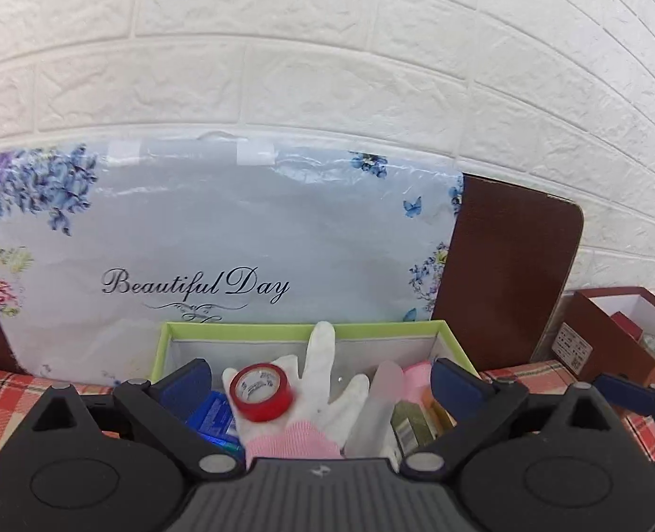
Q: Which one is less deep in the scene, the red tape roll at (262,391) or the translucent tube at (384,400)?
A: The red tape roll.
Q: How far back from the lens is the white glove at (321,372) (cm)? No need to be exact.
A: 29 centimeters.
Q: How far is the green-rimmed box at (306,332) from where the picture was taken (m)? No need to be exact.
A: 0.33 meters.
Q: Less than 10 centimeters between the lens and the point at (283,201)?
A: Nope.
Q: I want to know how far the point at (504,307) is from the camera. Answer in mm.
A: 387 millimeters.
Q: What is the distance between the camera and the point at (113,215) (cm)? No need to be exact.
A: 25 centimeters.
